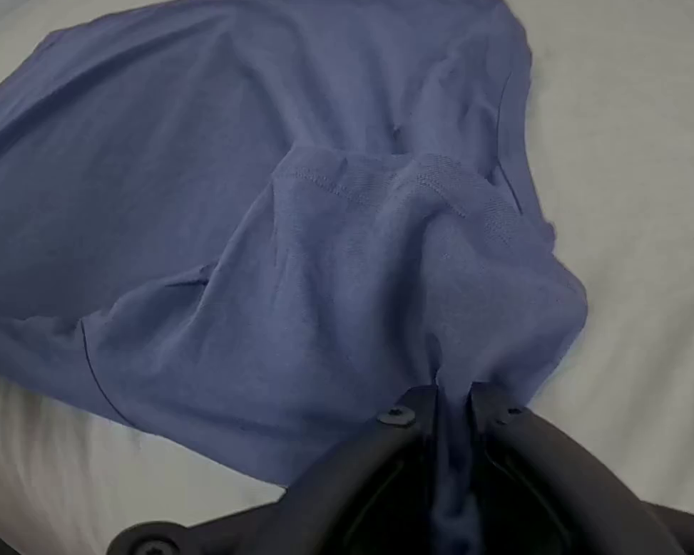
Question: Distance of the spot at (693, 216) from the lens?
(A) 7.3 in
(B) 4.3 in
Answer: (A)

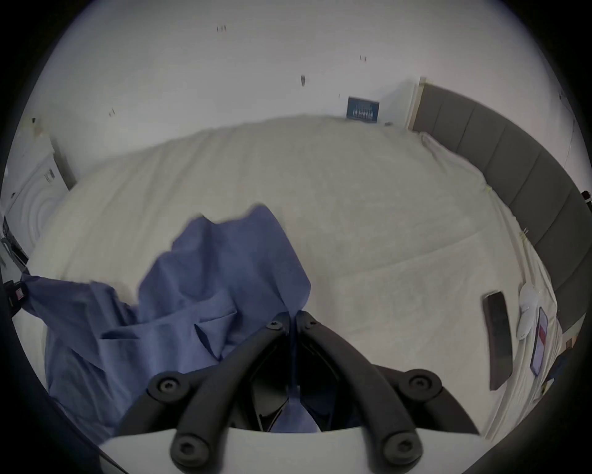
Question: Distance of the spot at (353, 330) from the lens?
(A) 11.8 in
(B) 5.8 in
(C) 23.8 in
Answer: (B)

